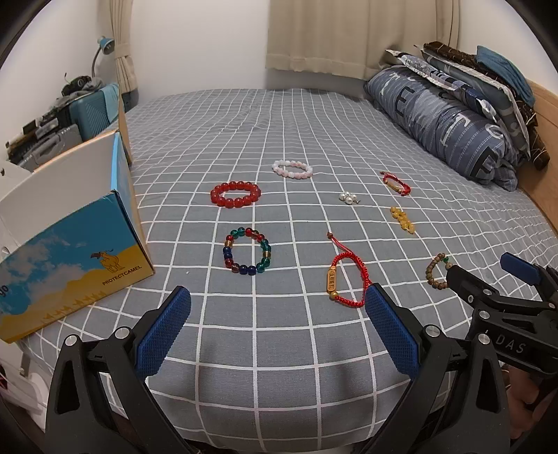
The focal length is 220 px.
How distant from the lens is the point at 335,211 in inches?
12.15

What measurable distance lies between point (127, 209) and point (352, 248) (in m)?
0.258

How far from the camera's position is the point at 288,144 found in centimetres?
53.3

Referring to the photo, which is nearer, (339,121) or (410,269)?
(410,269)

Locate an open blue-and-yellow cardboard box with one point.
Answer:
[80,244]

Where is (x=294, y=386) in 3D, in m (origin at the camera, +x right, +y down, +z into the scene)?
(0.013, 0.125, 0.137)

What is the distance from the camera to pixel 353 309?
0.189 m

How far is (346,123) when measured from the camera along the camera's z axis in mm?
768

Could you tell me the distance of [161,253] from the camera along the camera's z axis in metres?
0.240

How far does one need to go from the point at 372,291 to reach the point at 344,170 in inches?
14.48

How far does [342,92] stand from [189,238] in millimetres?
1247

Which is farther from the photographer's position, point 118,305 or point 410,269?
point 410,269

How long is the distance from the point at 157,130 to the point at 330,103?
2.630ft

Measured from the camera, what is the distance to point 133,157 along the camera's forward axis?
0.484 m

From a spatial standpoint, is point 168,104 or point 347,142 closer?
point 347,142

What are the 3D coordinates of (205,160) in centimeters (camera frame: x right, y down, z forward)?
(-15.8, -15.2, 43.7)

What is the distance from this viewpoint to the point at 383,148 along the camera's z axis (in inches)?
23.01

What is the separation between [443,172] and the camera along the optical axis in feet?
1.605
